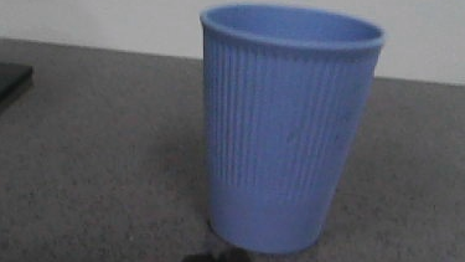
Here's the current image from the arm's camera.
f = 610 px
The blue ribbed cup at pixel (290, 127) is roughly 6.5 cm across.
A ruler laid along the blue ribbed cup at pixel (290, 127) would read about 11.8 cm.
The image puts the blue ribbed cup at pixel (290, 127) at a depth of 24.3 cm.
